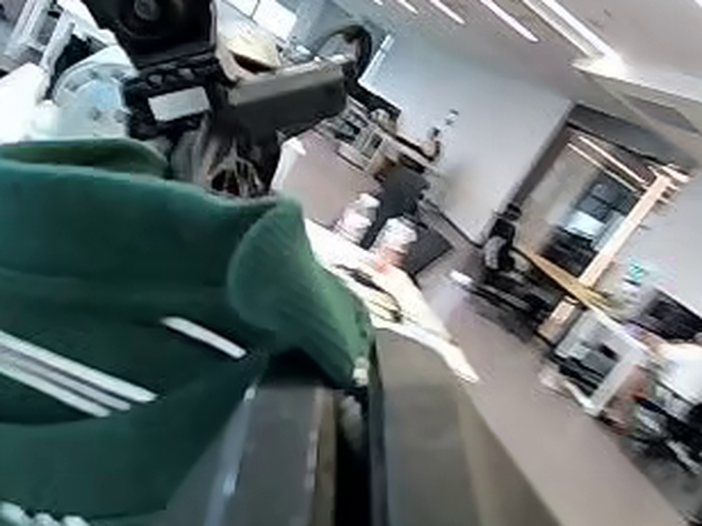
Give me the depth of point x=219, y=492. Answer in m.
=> 0.069
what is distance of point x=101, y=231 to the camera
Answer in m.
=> 0.116
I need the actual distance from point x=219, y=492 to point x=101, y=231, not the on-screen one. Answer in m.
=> 0.061
